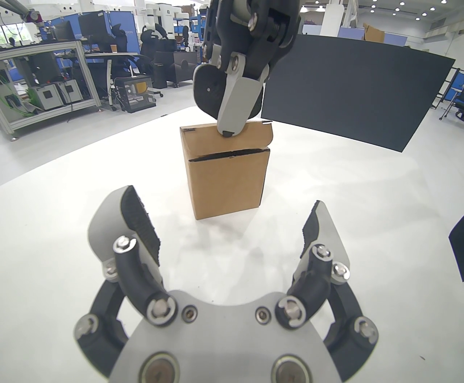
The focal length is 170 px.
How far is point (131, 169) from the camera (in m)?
0.288
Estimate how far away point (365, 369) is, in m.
0.105
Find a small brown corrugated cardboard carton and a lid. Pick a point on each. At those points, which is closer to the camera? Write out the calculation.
Small brown corrugated cardboard carton: pixel (226, 171), depth ~ 17.6 cm
Lid: pixel (202, 140), depth ~ 14.7 cm
Comparison: 14.7 < 17.6
Closer: lid
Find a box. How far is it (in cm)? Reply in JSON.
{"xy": [374, 35], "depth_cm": 77.0}
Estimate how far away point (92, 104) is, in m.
2.549
